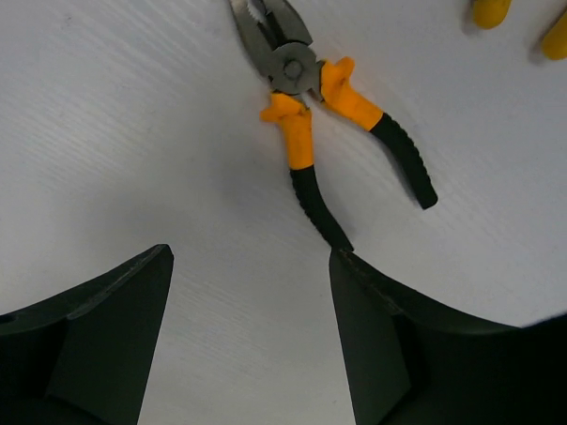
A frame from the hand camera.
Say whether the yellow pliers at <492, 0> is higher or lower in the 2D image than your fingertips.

higher

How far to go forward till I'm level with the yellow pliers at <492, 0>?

about 3.0in

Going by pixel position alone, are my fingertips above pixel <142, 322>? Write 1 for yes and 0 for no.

1

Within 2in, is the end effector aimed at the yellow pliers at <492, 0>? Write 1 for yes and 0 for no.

0

